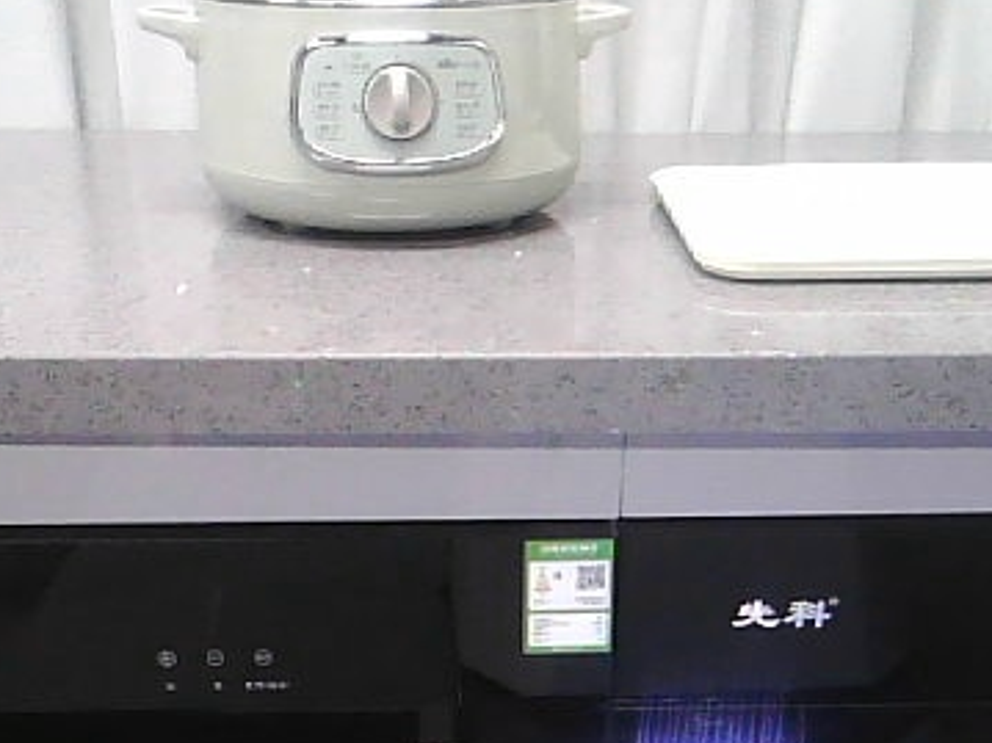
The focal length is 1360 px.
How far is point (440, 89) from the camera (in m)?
0.760
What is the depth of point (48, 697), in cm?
70.2
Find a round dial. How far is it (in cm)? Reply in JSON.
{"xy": [399, 92], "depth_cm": 75.1}
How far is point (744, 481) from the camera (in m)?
0.666
